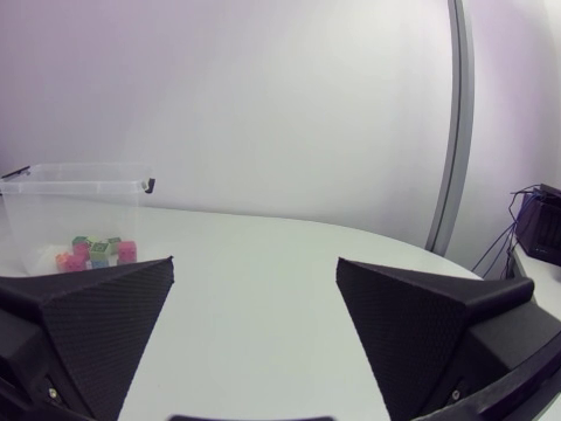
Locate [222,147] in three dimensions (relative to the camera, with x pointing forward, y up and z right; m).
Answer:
(0.743, 0.181, -0.166)

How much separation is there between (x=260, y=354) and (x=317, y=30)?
81.0 cm

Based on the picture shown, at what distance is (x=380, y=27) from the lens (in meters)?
0.67

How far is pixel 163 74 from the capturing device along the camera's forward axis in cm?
64.8

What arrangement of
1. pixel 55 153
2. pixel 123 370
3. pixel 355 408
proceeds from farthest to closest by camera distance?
1. pixel 55 153
2. pixel 355 408
3. pixel 123 370

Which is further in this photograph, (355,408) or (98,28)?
(98,28)

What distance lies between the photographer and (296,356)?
30.2 cm

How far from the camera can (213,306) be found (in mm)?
375

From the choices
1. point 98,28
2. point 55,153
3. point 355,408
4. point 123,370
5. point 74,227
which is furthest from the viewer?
point 55,153

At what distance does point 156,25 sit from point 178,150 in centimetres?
40.9

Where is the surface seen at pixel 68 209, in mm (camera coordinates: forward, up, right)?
(309, -4, -319)

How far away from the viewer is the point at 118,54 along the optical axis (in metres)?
0.60

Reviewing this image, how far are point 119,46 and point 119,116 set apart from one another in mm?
233

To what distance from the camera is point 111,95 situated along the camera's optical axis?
64.2 cm

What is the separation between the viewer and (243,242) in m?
0.61

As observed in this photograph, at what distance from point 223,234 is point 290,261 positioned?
19.0 centimetres

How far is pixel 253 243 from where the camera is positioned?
2.014 ft

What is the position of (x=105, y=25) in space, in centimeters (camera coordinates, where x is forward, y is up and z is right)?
(55.6, 59.3, -54.8)

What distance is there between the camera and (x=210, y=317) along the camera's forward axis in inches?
13.88

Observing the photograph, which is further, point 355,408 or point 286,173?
point 286,173

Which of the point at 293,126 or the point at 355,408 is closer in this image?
the point at 355,408

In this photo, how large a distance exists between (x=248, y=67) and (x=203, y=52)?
14.0 centimetres

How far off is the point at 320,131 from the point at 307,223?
0.906 ft
